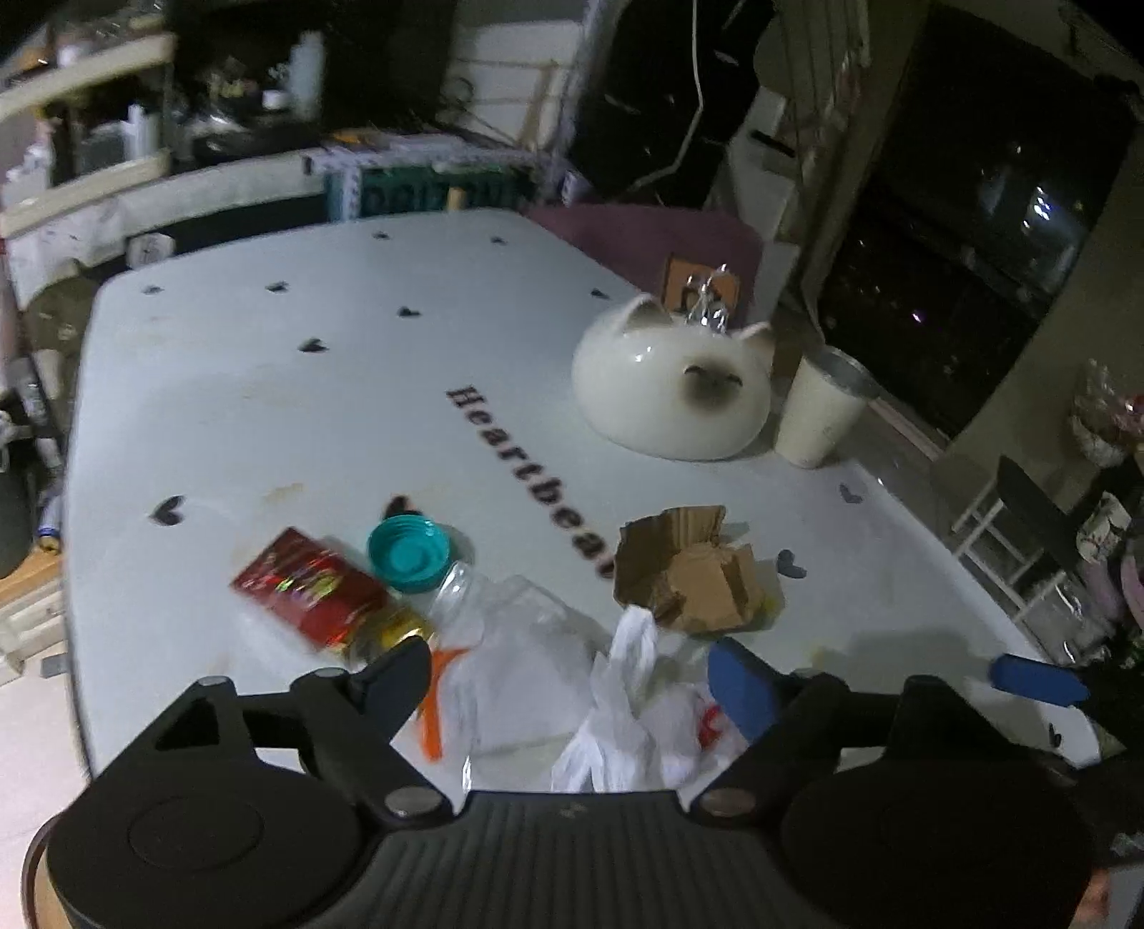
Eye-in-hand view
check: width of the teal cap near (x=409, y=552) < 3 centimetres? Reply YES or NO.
NO
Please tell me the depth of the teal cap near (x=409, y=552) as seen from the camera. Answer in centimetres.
about 31.0 centimetres
